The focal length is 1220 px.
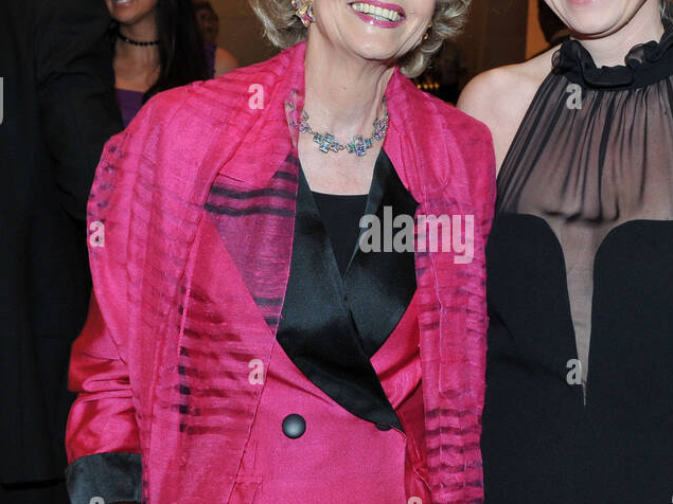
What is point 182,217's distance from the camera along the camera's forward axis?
180 cm

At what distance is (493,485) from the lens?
184 centimetres

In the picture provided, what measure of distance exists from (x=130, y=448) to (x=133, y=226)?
12.7 inches

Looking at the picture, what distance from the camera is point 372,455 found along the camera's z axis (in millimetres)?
1829

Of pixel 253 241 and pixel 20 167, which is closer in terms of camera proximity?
pixel 253 241

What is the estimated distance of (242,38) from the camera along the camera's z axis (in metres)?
12.1

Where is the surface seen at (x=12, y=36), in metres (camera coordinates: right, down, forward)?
(-0.65, -0.43, 2.53)

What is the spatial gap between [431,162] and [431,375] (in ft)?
1.12

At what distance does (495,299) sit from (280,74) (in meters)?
0.49

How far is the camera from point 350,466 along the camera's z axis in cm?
181

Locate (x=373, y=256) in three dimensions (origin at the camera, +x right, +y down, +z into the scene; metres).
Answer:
(0.06, 0.01, 1.88)

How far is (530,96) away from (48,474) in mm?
1268

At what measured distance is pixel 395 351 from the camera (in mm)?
1855

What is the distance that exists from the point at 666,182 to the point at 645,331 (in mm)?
226

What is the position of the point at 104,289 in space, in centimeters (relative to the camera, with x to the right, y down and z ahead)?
(-34, 6, 182)

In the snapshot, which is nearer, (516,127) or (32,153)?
(516,127)

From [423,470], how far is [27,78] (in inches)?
47.9

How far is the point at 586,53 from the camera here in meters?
1.93

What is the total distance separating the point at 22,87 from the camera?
8.29 ft

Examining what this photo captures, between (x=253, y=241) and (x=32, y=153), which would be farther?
(x=32, y=153)

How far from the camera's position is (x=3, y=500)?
2601mm
